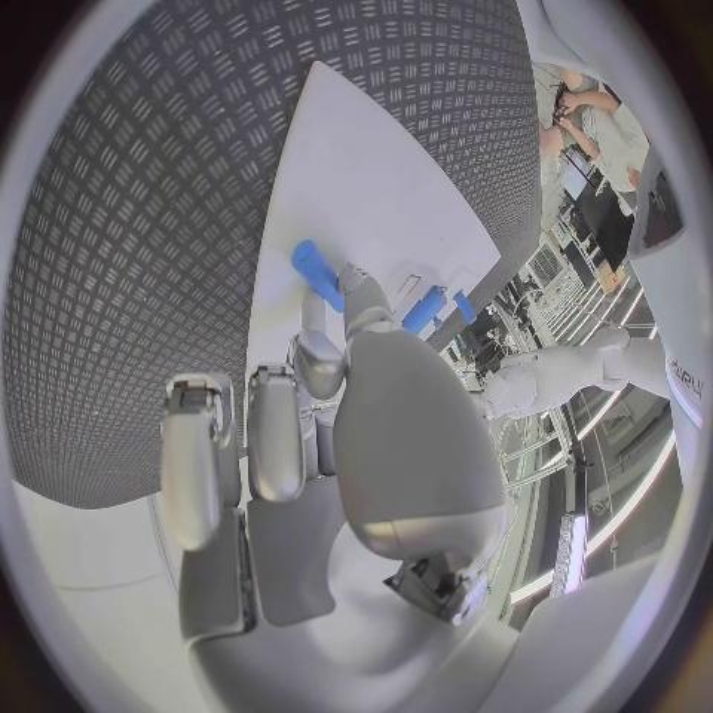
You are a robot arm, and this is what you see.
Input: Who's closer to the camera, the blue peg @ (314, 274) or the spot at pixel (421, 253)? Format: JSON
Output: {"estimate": "blue peg @ (314, 274)"}
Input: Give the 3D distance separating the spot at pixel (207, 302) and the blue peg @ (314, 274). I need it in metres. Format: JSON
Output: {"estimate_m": 0.063}
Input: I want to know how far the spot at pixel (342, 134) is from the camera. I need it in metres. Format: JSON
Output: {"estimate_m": 0.068}
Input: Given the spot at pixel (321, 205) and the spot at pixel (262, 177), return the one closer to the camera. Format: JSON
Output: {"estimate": "spot at pixel (262, 177)"}
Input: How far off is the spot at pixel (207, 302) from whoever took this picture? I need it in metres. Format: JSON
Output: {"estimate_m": 0.095}
